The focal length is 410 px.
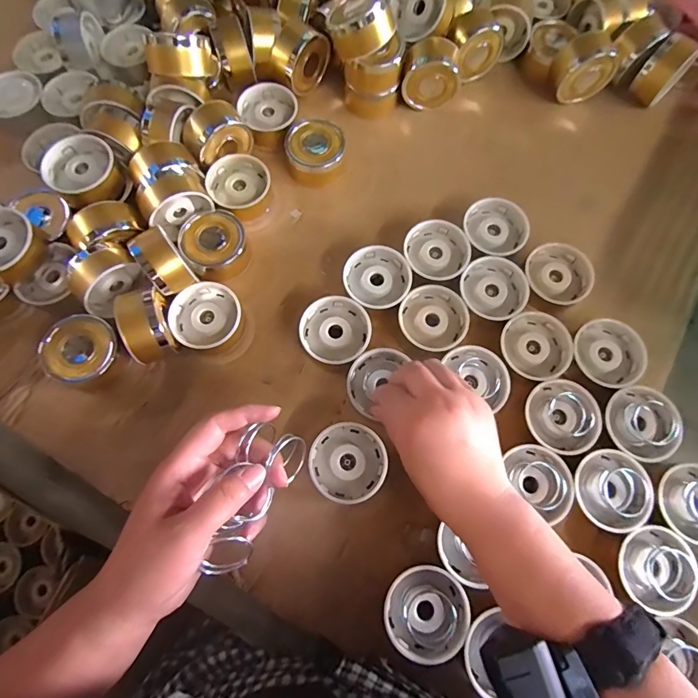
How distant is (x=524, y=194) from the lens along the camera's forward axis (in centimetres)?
48.3

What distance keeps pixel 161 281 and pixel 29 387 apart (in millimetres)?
170

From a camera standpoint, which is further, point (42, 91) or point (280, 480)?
point (42, 91)

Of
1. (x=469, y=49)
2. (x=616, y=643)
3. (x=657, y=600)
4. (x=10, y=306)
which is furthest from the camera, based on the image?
(x=469, y=49)

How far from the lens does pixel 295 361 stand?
1.359 feet

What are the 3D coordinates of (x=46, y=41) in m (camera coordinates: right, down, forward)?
(-0.363, -0.369, 0.497)

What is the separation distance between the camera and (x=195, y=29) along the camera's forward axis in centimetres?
48.6

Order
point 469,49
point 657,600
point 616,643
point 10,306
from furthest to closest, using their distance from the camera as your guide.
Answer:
point 469,49 → point 10,306 → point 657,600 → point 616,643

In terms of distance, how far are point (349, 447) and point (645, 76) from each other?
0.533 m

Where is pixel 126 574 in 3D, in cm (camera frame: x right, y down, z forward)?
(-13.1, 13.2, 24.3)

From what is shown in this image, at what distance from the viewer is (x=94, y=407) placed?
0.402 m

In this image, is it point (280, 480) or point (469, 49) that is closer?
point (280, 480)

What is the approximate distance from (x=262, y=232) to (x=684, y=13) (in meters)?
0.587

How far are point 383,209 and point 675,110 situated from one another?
380 mm

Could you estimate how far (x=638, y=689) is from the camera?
0.226 metres

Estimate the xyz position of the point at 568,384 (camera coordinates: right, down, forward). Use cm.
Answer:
(20.4, 3.3, 38.4)

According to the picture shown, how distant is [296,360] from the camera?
0.415 meters

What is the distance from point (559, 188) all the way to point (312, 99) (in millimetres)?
315

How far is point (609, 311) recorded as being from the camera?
434 mm

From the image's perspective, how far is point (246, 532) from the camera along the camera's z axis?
0.287 m

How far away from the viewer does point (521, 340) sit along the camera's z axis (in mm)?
403

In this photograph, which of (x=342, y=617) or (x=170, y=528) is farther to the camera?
(x=342, y=617)

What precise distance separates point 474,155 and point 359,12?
0.192m
